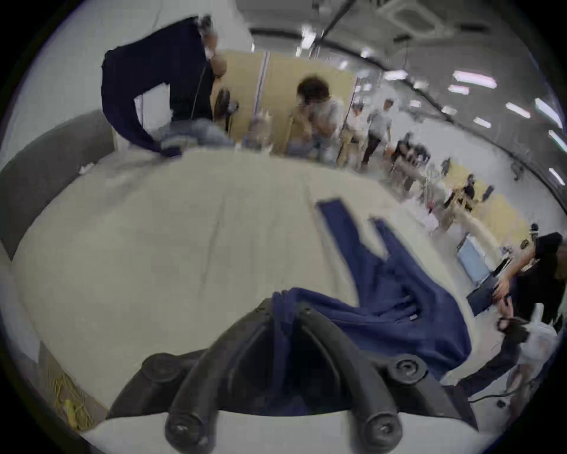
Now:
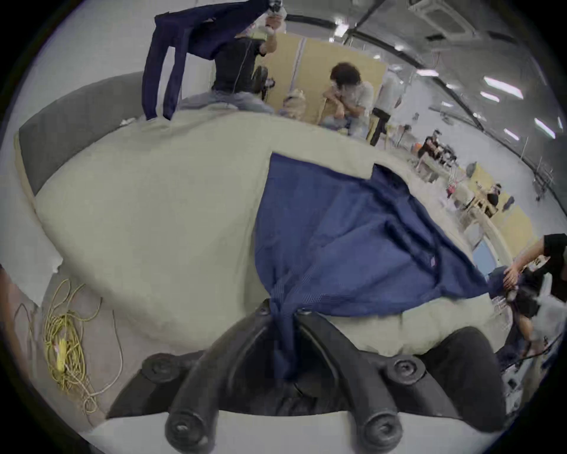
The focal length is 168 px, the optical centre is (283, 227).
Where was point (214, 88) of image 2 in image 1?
[174, 119]
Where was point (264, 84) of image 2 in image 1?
[227, 108]
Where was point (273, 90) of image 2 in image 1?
[237, 113]
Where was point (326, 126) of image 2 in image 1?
[293, 153]
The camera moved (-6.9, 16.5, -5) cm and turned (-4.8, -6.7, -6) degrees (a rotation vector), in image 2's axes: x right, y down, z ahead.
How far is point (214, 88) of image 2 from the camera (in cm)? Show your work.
Same point in image 1: (174, 119)
Lens distortion: too large to triangulate
Estimated depth ≈ 98.6 cm
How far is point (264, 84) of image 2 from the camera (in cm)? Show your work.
Same point in image 1: (227, 108)
Lens distortion: too large to triangulate
Estimated depth ≈ 136.9 cm
